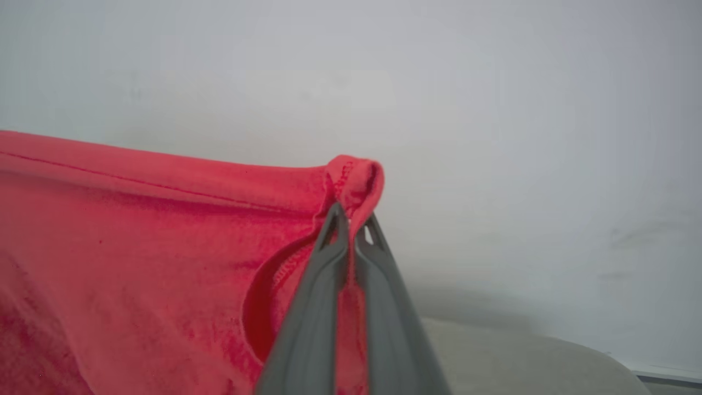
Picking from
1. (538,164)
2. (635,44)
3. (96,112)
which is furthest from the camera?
(96,112)

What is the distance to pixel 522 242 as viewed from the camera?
1.330ft

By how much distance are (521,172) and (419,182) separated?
0.129 m

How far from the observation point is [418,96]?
31.1 centimetres

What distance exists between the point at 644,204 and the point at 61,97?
2.818ft

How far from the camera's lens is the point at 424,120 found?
1.068 ft

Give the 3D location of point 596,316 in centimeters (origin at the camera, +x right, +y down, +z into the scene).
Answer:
(45.4, 22.4, 47.0)

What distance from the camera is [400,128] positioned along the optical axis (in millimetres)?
336

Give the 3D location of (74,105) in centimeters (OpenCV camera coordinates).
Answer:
(-43.3, -14.1, 40.0)

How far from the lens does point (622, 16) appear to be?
23.8cm

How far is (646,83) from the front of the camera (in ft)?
0.854

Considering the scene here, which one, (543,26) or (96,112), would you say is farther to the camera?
(96,112)

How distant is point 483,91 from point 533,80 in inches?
2.00

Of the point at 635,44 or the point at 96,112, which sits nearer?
the point at 635,44

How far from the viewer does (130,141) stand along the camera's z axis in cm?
42.1

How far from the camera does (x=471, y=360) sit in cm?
34.1

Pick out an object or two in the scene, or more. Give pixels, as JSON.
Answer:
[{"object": "garment", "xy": [136, 247]}]

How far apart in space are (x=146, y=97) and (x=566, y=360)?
2.250ft
